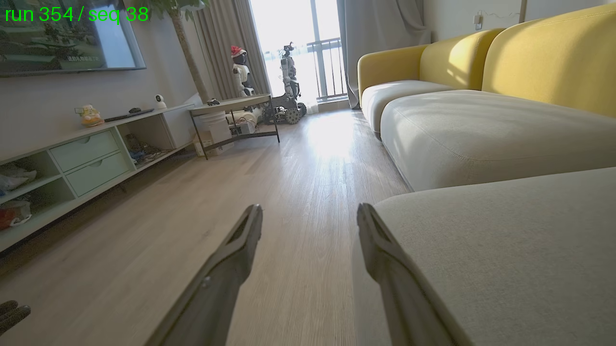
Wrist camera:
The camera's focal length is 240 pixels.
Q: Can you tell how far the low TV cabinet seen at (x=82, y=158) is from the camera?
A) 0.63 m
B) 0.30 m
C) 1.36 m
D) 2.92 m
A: C
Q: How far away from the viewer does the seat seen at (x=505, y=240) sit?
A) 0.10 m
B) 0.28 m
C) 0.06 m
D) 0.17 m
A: B
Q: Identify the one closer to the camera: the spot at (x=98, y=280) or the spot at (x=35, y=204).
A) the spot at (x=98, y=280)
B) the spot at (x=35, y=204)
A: A
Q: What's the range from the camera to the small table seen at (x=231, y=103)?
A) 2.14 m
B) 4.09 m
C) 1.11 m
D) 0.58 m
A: A
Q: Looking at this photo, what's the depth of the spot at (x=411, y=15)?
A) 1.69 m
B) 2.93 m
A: B
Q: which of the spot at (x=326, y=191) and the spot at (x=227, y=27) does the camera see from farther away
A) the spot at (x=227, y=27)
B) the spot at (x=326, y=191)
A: A
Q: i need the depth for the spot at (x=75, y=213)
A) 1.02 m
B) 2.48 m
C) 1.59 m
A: C
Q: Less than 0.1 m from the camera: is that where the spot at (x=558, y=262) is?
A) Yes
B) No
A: B
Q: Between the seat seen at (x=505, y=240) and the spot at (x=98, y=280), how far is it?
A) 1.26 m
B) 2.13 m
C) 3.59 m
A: A
